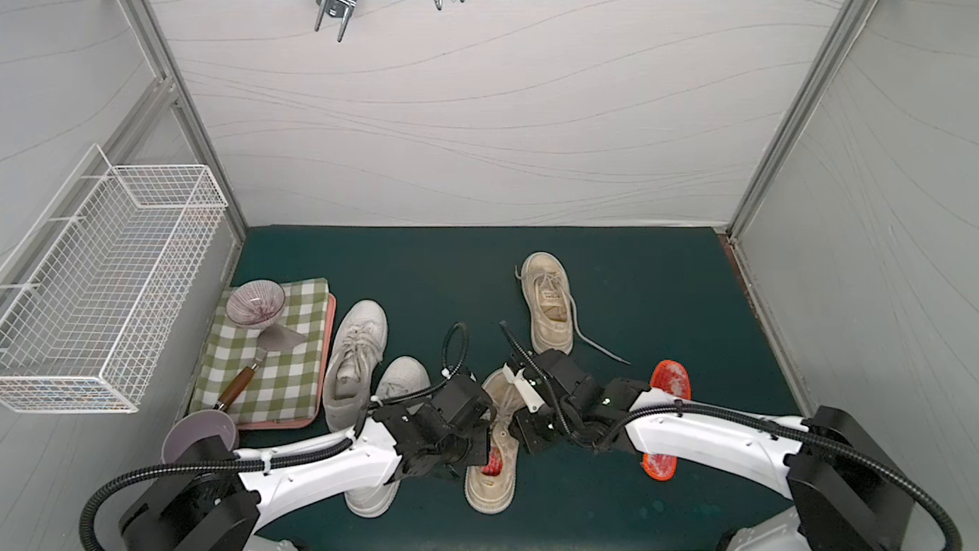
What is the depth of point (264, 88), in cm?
98.7
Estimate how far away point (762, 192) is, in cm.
114.7
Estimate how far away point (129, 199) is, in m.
0.809
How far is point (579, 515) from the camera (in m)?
0.831
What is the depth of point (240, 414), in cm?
93.2
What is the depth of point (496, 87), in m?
0.993
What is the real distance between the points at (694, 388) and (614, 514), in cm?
29.1
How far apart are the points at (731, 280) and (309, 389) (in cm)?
92.3
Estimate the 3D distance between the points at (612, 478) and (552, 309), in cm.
33.8
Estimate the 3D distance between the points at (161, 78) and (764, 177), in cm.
121.1
